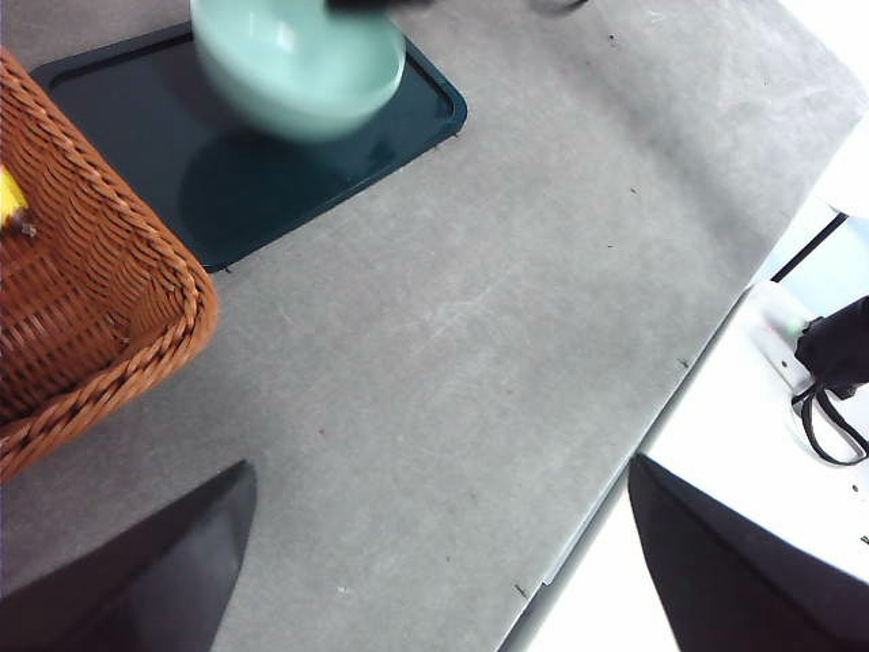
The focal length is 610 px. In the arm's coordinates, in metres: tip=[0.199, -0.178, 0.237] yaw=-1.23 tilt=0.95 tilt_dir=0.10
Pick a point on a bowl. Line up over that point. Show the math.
Bowl: pixel (298, 60)
Where the gripper would land: (309, 612)
Offset right in the picture ≈ -0.050 m
Offset up in the picture ≈ 0.333 m
Picture right, in the arm's axes = (cos(yaw), sin(yaw)) = (cos(-1.23), sin(-1.23)) = (0.334, -0.942)
Picture up, in the arm's axes = (-sin(yaw), cos(yaw)) = (0.942, 0.334)
Move = offset right × picture right + offset up × picture up = -0.050 × (0.334, -0.942) + 0.333 × (0.942, 0.334) = (0.297, 0.158) m
Target = tip + move = (0.199, -0.178) + (0.297, 0.158) = (0.496, -0.020) m
Distance to move = √(0.297² + 0.158²) = 0.336 m
Lined up before the move (within 0.02 m)? 0.336 ≥ 0.02, so no
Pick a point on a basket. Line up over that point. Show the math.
Basket: pixel (82, 299)
Where the gripper would land: (309, 612)
Offset right in the picture ≈ -0.132 m
Offset up in the picture ≈ 0.139 m
Picture right, in the arm's axes = (cos(yaw), sin(yaw)) = (cos(-1.23), sin(-1.23)) = (0.334, -0.942)
Picture up, in the arm's axes = (-sin(yaw), cos(yaw)) = (0.942, 0.334)
Move = offset right × picture right + offset up × picture up = -0.132 × (0.334, -0.942) + 0.139 × (0.942, 0.334) = (0.087, 0.171) m
Target = tip + move = (0.199, -0.178) + (0.087, 0.171) = (0.286, -0.007) m
Distance to move = √(0.087² + 0.171²) = 0.192 m
Lined up before the move (within 0.02 m)? 0.192 ≥ 0.02, so no
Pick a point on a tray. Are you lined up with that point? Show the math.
Tray: pixel (272, 178)
Where the gripper would land: (309, 612)
Offset right in the picture ≈ -0.053 m
Offset up in the picture ≈ 0.251 m
Picture right, in the arm's axes = (cos(yaw), sin(yaw)) = (cos(-1.23), sin(-1.23)) = (0.334, -0.942)
Picture up, in the arm's axes = (-sin(yaw), cos(yaw)) = (0.942, 0.334)
Move = offset right × picture right + offset up × picture up = -0.053 × (0.334, -0.942) + 0.251 × (0.942, 0.334) = (0.219, 0.134) m
Target = tip + move = (0.199, -0.178) + (0.219, 0.134) = (0.418, -0.044) m
Distance to move = √(0.219² + 0.134²) = 0.257 m
Lined up (within 0.02 m)? 0.257 ≥ 0.02, so no
